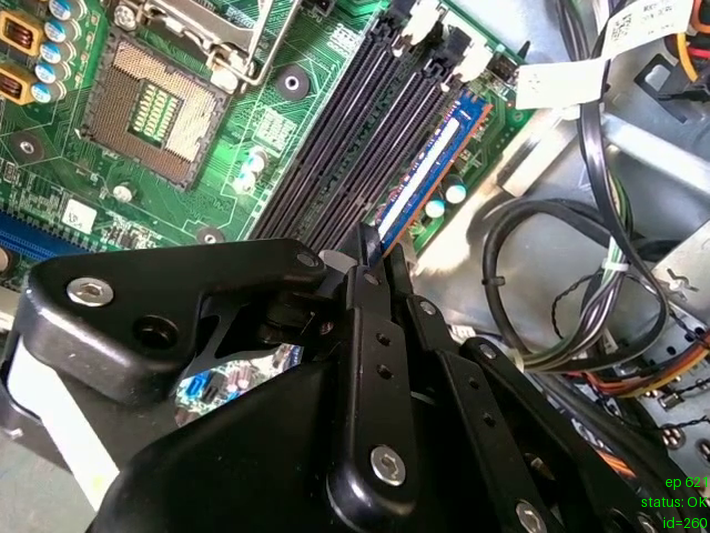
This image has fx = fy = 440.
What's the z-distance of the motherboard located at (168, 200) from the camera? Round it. Its depth is about 0.18 m.
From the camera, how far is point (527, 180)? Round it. It's roughly 0.18 m from the lens.
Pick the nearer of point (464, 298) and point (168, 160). Closer: point (168, 160)
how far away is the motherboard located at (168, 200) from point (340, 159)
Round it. Looks like 0.07 m.
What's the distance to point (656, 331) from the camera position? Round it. Approximately 0.15 m.
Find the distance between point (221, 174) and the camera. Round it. Roughly 0.17 m from the viewpoint.
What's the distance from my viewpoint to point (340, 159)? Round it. Roughly 0.17 m from the viewpoint.
